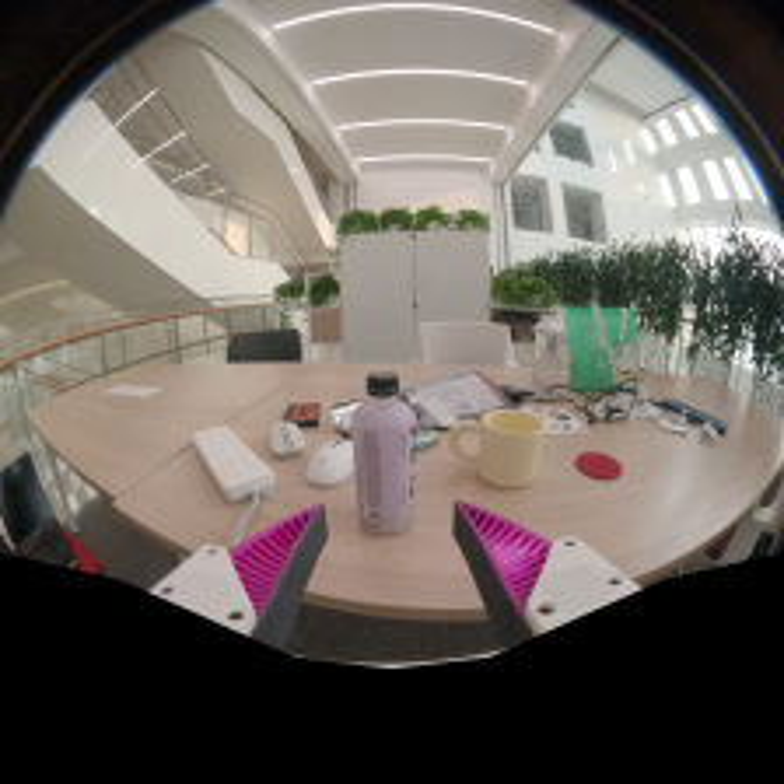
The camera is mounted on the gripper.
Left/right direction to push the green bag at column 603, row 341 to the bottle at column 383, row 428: left.
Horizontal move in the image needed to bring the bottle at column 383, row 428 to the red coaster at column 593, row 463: right.
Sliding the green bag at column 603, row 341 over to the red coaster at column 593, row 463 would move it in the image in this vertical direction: down.
